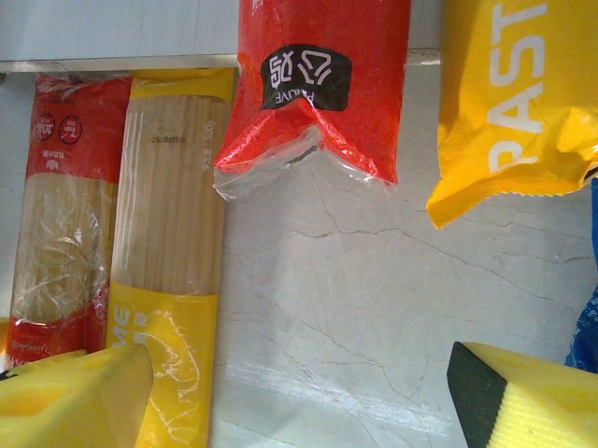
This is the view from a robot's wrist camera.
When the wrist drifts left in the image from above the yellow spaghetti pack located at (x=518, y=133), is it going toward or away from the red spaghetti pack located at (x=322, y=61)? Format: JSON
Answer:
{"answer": "toward"}
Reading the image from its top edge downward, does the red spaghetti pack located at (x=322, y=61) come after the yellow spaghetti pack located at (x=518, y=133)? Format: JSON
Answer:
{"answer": "no"}
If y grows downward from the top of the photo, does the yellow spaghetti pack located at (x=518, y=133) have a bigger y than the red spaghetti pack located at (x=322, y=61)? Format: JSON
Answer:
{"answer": "yes"}
